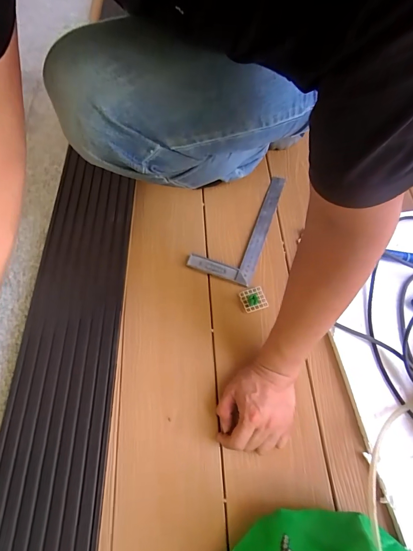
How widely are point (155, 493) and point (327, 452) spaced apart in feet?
0.855

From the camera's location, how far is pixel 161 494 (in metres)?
0.446

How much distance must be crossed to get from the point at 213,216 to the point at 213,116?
0.328 m

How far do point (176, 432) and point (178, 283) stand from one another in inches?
9.81

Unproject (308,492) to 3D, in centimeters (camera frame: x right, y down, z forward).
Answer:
(14.5, 30.8, 45.4)

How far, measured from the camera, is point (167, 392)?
50.2cm

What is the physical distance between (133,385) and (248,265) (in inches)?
11.47

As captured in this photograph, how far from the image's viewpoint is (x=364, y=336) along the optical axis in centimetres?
54.1

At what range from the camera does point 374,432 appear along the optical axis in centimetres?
47.2

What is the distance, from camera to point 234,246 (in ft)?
2.075

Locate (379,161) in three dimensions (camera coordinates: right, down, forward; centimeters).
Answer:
(14.0, -9.2, 25.9)

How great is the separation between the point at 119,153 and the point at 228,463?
444 mm

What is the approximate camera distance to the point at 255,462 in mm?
467

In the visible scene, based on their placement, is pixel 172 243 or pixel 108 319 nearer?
pixel 108 319

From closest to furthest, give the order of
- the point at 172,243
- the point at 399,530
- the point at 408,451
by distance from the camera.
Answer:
the point at 399,530 < the point at 408,451 < the point at 172,243

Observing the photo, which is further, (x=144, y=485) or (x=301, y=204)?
(x=301, y=204)

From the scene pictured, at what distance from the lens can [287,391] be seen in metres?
0.487

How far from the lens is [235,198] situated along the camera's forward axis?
0.693 meters

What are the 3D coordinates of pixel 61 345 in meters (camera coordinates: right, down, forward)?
(-0.231, 0.112, 0.508)

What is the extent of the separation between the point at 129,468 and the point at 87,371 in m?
0.151

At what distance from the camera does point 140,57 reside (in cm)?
30.0

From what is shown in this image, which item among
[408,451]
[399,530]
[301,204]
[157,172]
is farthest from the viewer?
[301,204]

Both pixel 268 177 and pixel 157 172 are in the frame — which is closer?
pixel 157 172
